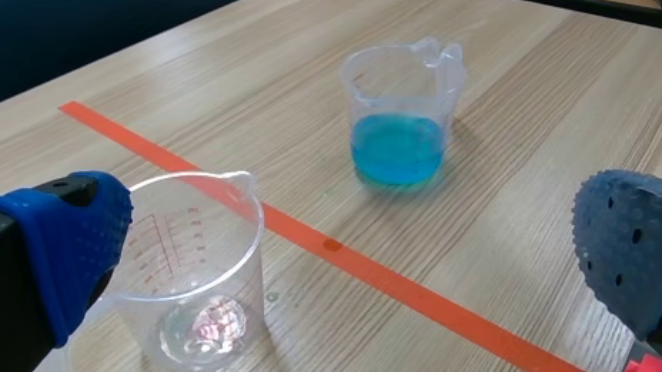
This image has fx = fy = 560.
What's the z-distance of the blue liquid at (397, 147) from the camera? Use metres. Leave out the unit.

0.424

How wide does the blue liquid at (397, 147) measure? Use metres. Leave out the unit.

0.070

